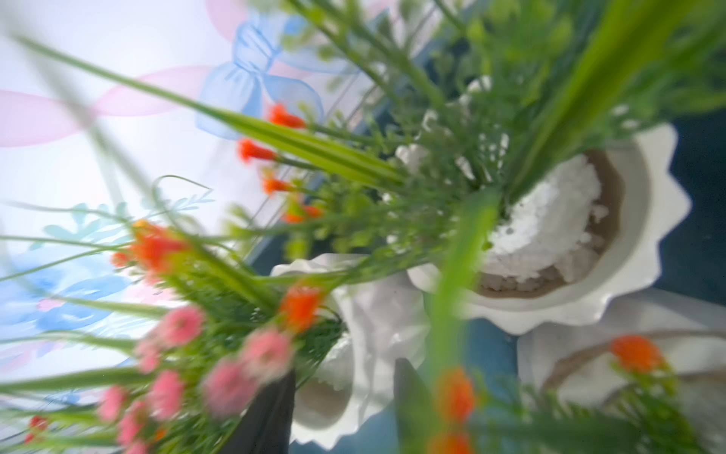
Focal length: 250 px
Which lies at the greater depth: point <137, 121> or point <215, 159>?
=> Point <215, 159>.
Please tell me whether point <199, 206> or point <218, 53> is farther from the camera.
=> Point <199, 206>.
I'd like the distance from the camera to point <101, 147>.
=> Roughly 19.0 cm.
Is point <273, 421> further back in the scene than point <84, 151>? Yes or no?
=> No.
